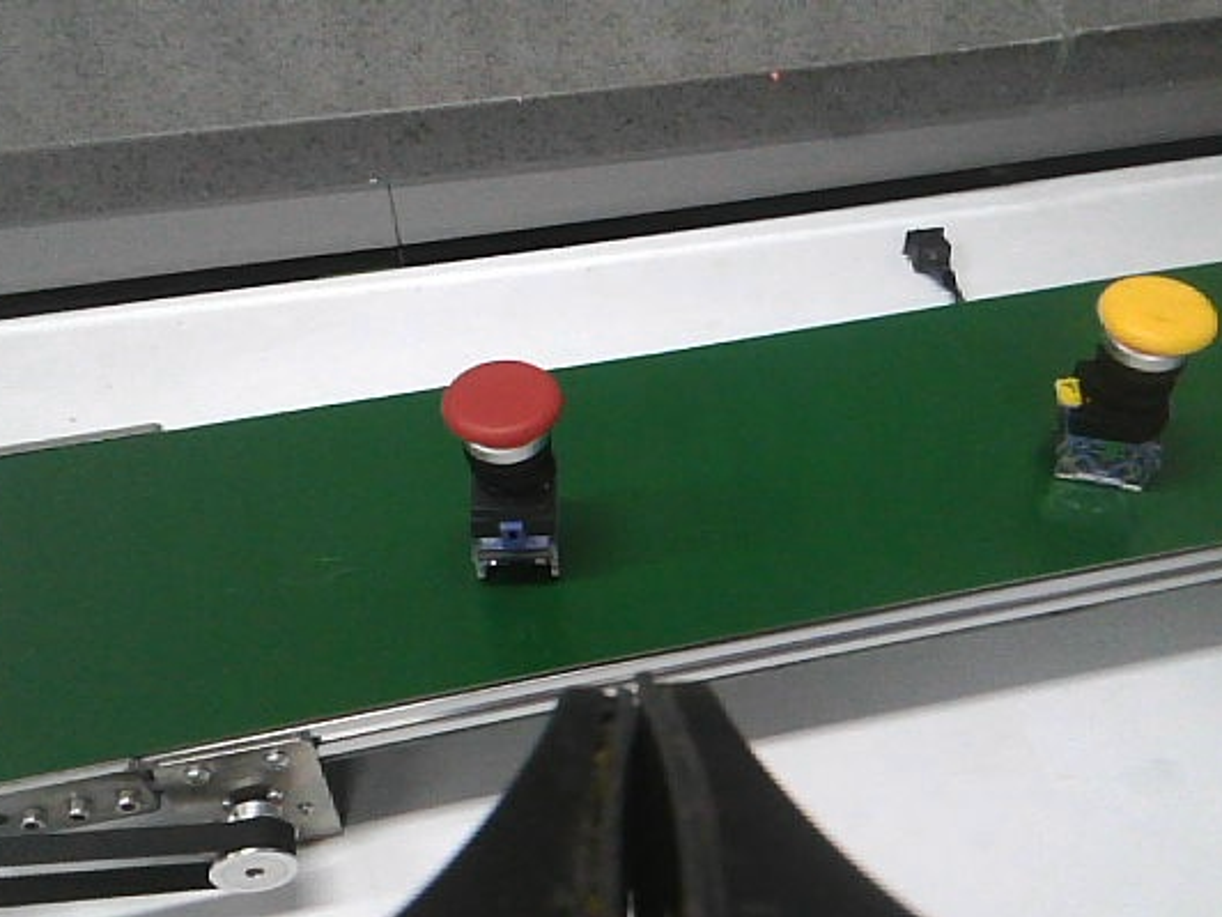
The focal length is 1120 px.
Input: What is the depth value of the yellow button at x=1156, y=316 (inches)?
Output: 14.9 inches from the camera.
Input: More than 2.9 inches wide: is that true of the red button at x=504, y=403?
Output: No.
